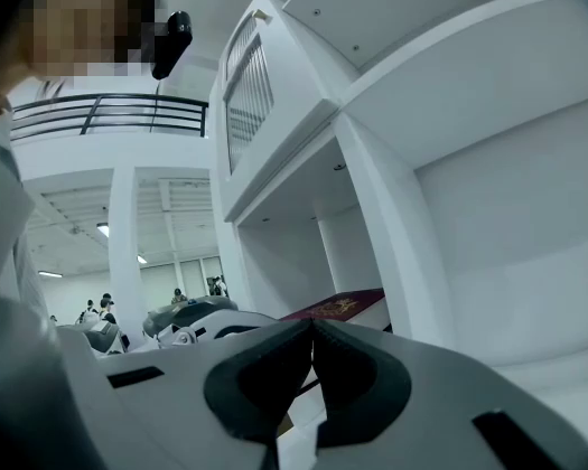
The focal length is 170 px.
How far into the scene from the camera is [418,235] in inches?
5.68

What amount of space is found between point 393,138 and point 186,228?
13.253 feet

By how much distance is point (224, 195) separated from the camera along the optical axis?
32.0 cm

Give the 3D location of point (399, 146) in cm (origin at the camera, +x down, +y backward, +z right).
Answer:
(-11.7, -17.8, 13.2)

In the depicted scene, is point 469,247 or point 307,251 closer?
point 469,247

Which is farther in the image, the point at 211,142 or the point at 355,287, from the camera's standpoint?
the point at 211,142

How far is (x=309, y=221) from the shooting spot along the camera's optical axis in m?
0.423

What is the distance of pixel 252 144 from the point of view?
0.210 metres

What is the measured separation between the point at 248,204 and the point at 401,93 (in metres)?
0.243

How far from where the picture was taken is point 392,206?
0.116 meters

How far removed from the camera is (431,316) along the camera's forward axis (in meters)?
0.122

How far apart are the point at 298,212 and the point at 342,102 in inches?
8.83

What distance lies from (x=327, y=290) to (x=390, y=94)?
0.407 m

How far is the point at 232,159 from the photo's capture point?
11.93 inches

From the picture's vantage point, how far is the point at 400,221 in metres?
0.119

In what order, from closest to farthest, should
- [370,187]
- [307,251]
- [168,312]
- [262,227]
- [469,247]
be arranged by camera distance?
1. [370,187]
2. [469,247]
3. [262,227]
4. [307,251]
5. [168,312]

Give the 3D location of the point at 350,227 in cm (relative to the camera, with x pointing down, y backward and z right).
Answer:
(-1.8, -38.3, 13.1)
